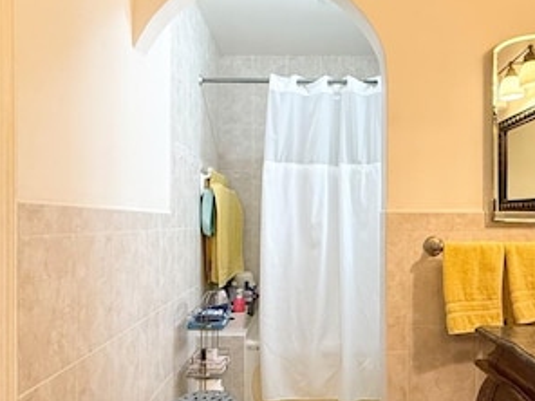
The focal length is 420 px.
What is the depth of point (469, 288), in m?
1.340
